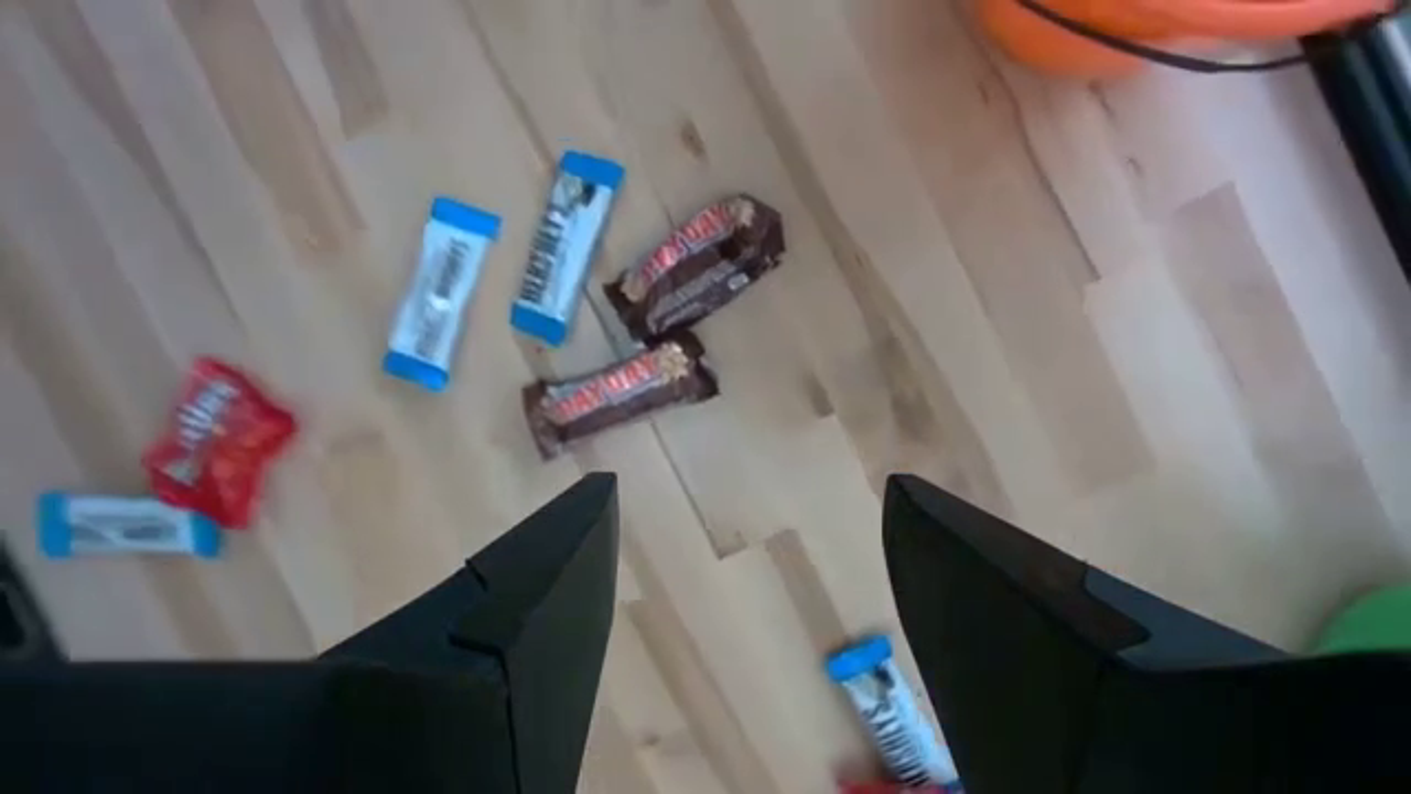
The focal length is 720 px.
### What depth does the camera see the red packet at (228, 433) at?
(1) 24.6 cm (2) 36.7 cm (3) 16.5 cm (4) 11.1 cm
2

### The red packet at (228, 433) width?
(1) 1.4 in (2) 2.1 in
2

